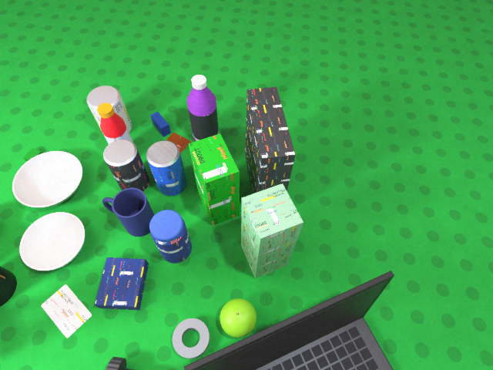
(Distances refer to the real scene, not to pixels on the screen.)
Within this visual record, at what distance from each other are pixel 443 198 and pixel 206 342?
59.9 centimetres

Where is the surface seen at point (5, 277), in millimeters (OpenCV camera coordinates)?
(-443, 171, 638)

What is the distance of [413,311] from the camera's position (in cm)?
65.6

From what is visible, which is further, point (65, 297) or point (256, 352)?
point (65, 297)

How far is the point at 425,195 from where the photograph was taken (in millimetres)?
788

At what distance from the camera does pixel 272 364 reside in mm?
594

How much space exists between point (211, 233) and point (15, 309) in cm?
38.7

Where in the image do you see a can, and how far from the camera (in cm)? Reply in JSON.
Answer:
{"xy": [126, 165], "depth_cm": 67.8}

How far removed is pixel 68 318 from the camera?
63.7cm

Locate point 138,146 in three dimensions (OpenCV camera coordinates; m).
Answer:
(-0.264, -0.095, 0.846)

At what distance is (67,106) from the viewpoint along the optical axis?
2.979 feet

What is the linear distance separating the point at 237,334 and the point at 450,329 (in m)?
0.395

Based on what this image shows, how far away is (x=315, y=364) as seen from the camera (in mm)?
595

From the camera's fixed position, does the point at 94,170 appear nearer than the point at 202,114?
No

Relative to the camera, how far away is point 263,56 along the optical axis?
1024 mm

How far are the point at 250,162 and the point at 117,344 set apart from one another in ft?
1.396

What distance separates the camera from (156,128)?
875mm

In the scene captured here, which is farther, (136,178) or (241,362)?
(136,178)
